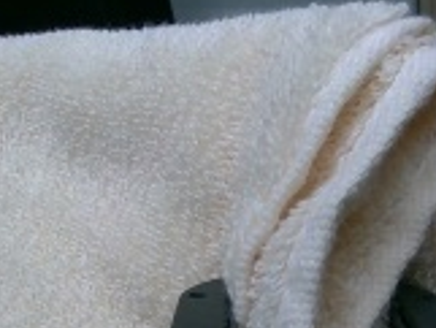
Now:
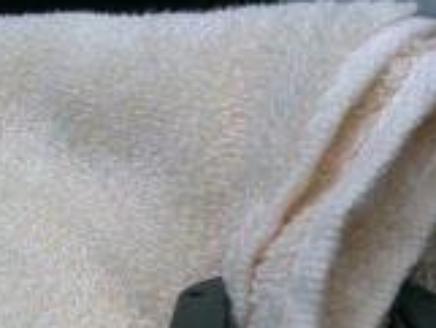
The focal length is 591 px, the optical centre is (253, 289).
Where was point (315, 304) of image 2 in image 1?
moved
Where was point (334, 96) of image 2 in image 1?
moved
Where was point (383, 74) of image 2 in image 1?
moved
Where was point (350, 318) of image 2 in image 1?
moved
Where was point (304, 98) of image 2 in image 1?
moved
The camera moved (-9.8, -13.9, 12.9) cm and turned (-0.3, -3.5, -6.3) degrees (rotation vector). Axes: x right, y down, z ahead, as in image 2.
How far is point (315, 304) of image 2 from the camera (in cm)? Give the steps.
In image 1: it moved, so can't triangulate
Estimated depth ≈ 7.6 cm
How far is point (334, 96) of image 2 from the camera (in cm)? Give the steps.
In image 1: it moved, so can't triangulate
Estimated depth ≈ 7.9 cm
